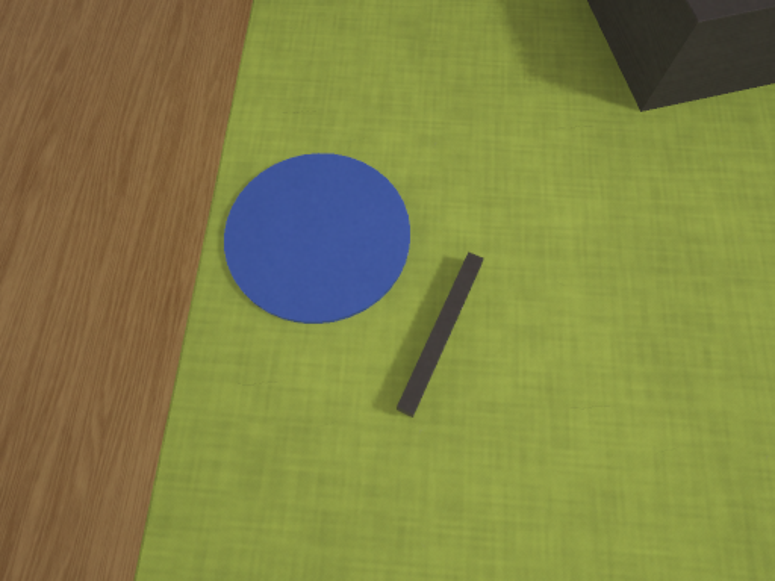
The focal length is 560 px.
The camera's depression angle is 70°.
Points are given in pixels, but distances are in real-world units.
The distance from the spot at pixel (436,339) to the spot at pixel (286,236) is 4.0in.
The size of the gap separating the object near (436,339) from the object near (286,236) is 1.1in.
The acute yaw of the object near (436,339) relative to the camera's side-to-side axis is 65°.
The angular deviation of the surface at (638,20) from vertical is 0°.
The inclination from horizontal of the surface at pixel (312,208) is 0°.
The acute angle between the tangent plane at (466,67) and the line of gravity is 90°.
